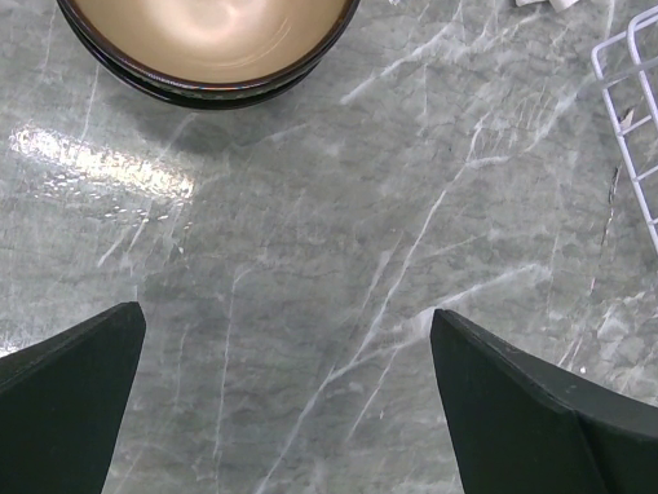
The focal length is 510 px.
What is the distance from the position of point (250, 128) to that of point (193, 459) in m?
0.17

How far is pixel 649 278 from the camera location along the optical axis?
1.140 ft

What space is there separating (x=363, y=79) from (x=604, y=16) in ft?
0.57

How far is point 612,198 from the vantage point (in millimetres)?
336

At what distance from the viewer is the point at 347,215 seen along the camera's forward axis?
0.909 feet

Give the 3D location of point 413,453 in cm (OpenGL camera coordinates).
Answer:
(4.9, -12.0, -29.3)

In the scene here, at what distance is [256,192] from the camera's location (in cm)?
26.1

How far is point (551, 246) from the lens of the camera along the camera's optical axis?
321mm

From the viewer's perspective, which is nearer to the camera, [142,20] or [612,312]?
[142,20]

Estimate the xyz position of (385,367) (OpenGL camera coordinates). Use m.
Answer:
(0.032, -0.068, -0.287)

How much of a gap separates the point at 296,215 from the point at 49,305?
5.04 inches

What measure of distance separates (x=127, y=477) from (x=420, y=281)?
186 millimetres

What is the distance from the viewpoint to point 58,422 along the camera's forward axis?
97 millimetres

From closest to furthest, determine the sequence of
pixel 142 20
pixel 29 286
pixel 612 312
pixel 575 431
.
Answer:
pixel 575 431
pixel 142 20
pixel 29 286
pixel 612 312

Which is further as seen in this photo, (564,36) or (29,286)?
(564,36)

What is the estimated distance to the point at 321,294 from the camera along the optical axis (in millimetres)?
273

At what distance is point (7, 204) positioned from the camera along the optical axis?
0.22 metres

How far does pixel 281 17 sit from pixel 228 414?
0.632 ft

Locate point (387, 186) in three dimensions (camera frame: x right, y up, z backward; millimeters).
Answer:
(32, 33, -284)

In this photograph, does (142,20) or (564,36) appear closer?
(142,20)

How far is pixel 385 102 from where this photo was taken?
28.3 cm

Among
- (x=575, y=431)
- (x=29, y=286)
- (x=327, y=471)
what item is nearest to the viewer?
(x=575, y=431)
